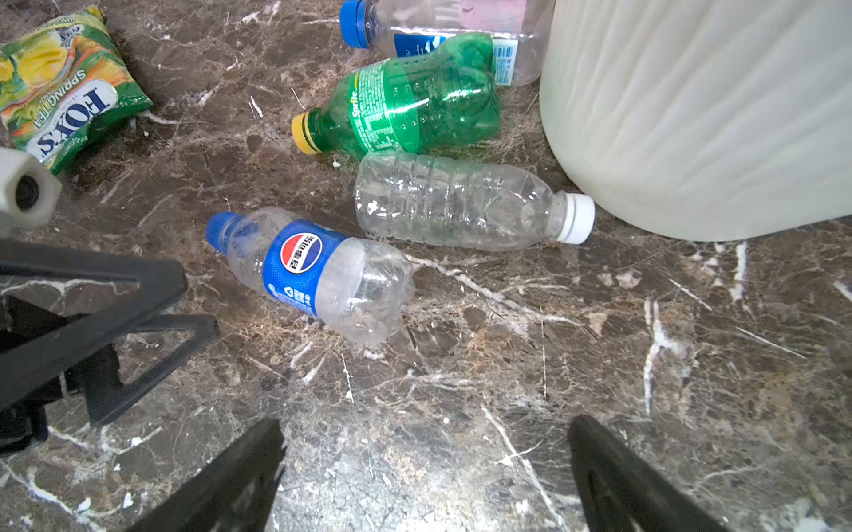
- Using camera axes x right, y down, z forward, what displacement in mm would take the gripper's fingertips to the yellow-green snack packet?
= (-330, -182, 185)
